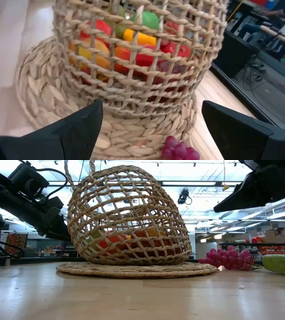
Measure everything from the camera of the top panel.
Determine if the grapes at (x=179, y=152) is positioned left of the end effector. no
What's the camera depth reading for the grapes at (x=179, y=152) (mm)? ~198 mm
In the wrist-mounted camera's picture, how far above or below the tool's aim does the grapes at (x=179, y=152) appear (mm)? down 107 mm
